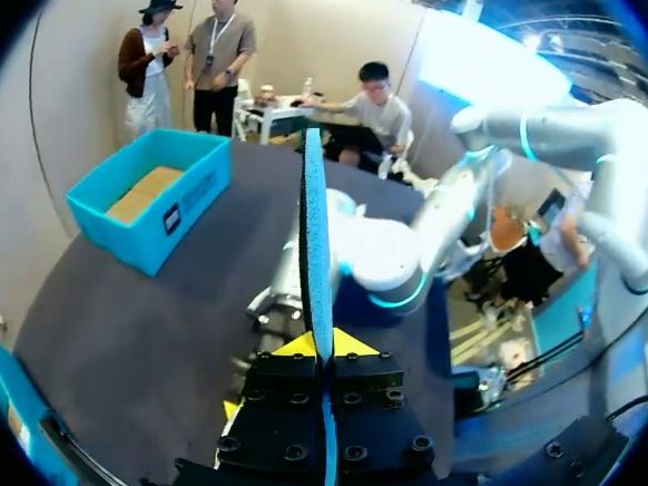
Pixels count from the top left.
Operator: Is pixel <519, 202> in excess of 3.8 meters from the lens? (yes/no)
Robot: No
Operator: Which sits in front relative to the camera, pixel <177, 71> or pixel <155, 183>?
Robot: pixel <155, 183>
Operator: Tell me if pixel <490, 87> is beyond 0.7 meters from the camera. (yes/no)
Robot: Yes
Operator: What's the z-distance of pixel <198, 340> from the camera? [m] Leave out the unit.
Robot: 0.34
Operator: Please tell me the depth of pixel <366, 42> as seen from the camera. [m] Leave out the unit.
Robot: 1.49
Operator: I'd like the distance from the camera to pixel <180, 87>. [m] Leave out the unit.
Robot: 1.53
